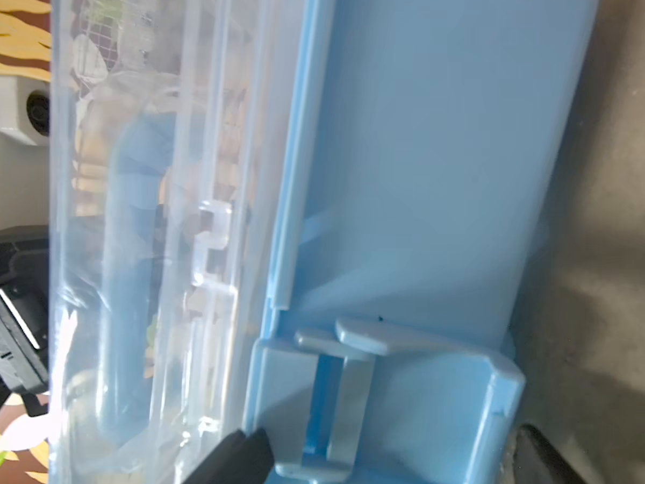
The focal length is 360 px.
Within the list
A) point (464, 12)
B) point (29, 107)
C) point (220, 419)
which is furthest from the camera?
point (29, 107)

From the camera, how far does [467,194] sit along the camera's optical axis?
0.084 meters

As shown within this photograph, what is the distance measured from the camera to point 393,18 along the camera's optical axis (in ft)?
0.254

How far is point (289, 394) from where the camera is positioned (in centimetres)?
8.7

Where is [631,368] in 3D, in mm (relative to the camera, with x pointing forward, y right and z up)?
(78, 76, -29)

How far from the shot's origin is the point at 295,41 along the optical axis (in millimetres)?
85

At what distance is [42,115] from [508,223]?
23.7 centimetres

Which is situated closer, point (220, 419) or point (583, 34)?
point (583, 34)

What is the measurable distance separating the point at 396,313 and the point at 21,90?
218 millimetres

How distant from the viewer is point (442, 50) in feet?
0.255

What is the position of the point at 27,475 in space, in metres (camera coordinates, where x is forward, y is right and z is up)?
(0.699, -0.498, -0.375)

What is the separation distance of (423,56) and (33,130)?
0.211 meters

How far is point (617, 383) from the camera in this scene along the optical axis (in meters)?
0.081

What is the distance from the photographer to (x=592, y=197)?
9.7cm

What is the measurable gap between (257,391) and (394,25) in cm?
8.3

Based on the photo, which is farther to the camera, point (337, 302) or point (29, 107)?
point (29, 107)

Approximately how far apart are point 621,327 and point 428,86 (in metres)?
0.075

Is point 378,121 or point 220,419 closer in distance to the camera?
point 378,121

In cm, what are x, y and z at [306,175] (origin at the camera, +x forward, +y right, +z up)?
(8.2, -0.3, 1.4)

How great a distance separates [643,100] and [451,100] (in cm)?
5.4

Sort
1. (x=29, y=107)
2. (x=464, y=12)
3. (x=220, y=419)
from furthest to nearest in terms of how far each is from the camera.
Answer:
1. (x=29, y=107)
2. (x=220, y=419)
3. (x=464, y=12)

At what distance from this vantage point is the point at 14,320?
6.84 inches

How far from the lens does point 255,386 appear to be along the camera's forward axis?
0.089 m
